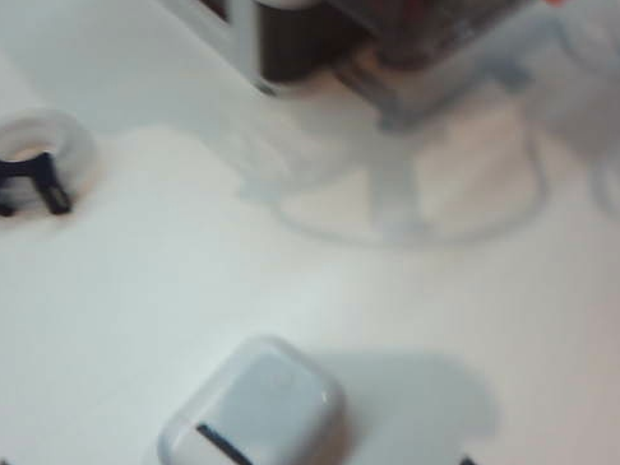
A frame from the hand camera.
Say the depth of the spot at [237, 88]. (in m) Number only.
0.28

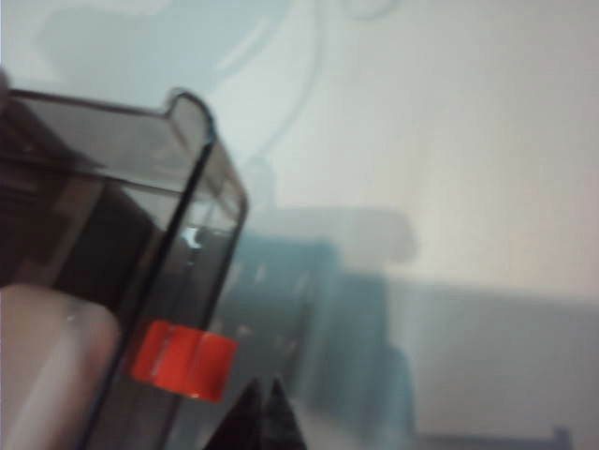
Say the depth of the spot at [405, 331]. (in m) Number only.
0.18

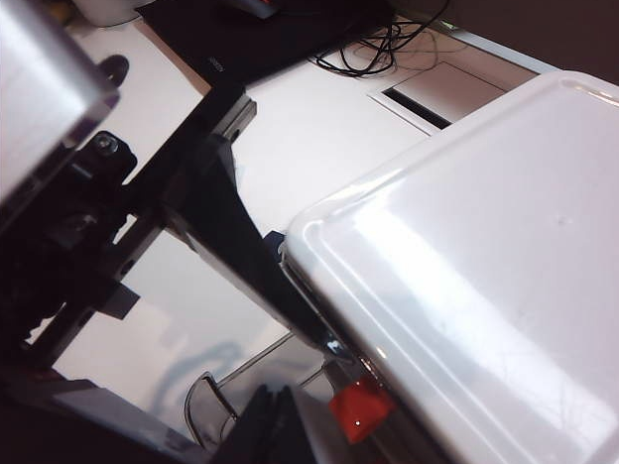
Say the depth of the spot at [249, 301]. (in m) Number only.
0.35

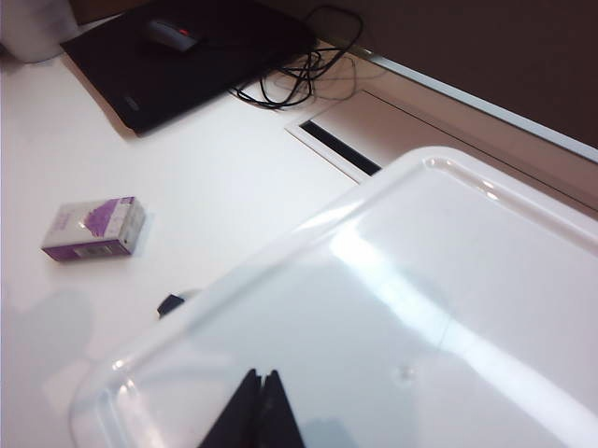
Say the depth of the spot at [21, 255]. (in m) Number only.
0.41

